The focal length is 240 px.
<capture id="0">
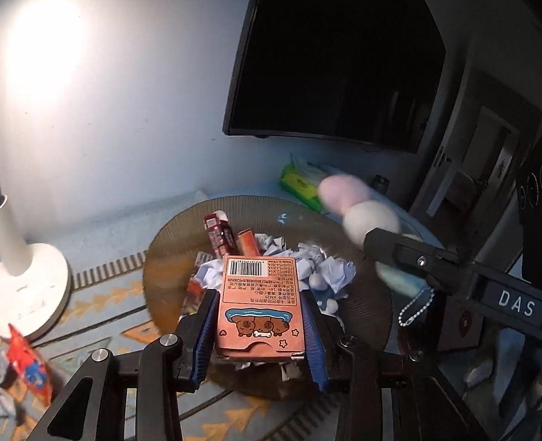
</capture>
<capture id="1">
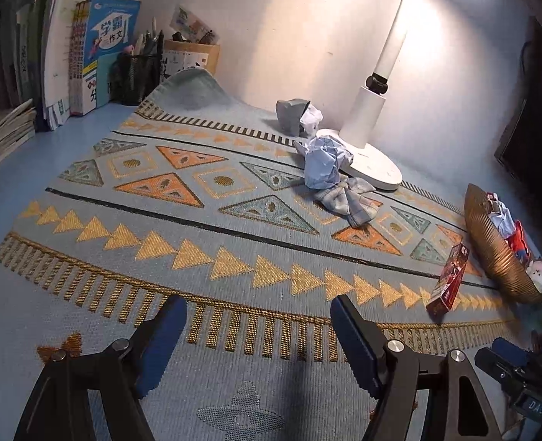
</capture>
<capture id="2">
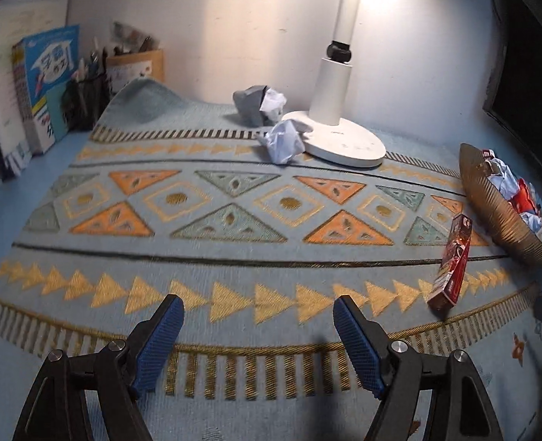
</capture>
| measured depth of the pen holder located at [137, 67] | 24.5 centimeters. |
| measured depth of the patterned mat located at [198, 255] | 15.6 centimeters. |
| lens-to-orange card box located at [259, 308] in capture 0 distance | 10.5 centimeters. |
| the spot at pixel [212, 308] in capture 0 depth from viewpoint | 9.9 centimeters. |
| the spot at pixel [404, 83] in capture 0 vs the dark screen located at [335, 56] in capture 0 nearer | The dark screen located at [335, 56] in capture 0. |
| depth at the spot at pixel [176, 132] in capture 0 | 33.9 centimeters. |
